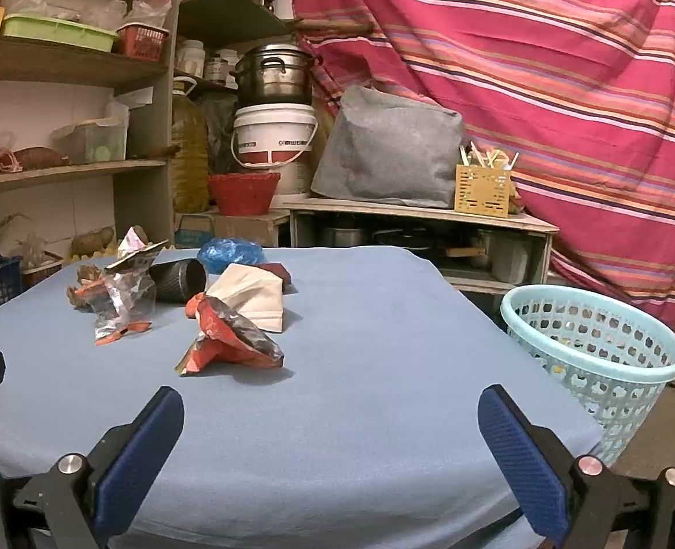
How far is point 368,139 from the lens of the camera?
3.310 ft

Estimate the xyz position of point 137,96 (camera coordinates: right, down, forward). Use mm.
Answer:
(-611, -561, 884)

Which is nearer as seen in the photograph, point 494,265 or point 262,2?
point 494,265

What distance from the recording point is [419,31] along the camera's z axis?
3.492ft

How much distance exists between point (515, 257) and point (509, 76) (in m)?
0.683

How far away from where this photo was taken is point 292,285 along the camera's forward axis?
0.497 metres

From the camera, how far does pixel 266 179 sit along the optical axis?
1.008m

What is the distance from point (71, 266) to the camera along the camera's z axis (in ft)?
1.990

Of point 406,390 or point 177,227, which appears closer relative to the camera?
point 406,390

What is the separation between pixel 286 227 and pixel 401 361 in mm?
805

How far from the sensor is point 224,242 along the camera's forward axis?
0.555 m

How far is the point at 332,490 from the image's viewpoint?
0.560 feet

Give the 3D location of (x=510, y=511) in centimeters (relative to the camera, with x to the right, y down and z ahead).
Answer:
(12.5, 16.6, 19.1)

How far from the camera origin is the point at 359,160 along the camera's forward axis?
1060 mm

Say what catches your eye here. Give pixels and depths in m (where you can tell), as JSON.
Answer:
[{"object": "crumpled red snack wrapper", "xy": [229, 344], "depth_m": 0.246}, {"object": "white paper bag", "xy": [253, 295], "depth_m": 0.362}, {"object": "blue plastic bag", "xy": [229, 255]}, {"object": "clear plastic bag", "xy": [122, 304]}, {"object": "low bench", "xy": [420, 211], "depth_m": 0.893}, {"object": "dark cup", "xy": [177, 281], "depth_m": 0.404}]

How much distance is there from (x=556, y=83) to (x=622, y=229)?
0.600m

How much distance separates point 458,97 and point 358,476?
1271 millimetres

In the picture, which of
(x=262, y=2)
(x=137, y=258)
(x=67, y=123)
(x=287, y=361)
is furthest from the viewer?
(x=262, y=2)
